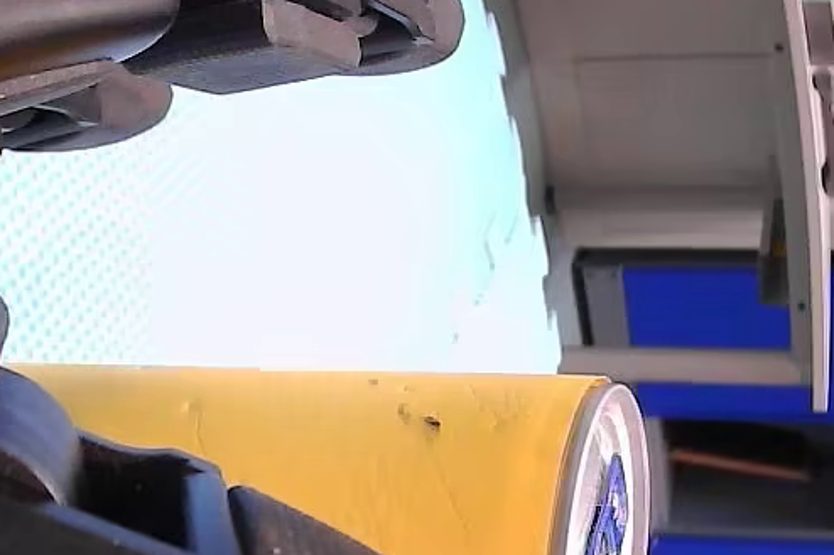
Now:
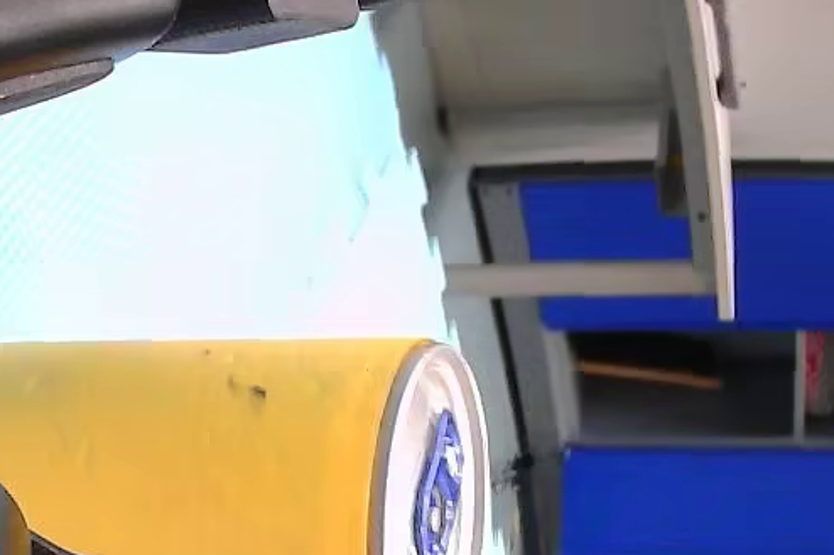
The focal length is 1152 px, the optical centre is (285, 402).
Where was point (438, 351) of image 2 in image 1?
[611, 395]
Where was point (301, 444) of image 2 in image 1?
[478, 479]
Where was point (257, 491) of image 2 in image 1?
[428, 527]
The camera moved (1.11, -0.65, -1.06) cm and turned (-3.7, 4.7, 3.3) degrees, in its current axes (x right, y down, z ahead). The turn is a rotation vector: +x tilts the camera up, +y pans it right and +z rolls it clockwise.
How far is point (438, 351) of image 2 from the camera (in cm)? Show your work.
Same point in image 1: (611, 395)
Lens distortion: too large to triangulate
Depth by eye ≈ 17.6 cm
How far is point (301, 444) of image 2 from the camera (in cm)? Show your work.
Same point in image 1: (478, 479)
Lens distortion: small
Corrected for the turn = (478, 479) rotated by (3.7, -4.7, -3.3) degrees = (384, 396)
Parallax in x = 384 - 301 = 83 px
Pixels from centre = 384 - 285 = 99 px
Depth = (focal length * move right - pixels from centre * move ahead) / parallax = (1152 * 1.11 - 99 * (-1.06)) / 83 = (1278.72 - (-104.94)) / 83 = 1383.66 / 83 = 16.7 cm
